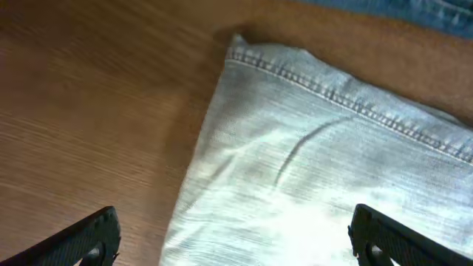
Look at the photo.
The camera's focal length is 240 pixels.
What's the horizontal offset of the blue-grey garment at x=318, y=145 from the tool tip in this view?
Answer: right 6.0 cm
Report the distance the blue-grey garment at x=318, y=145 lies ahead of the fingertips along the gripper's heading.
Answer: 8.5 cm
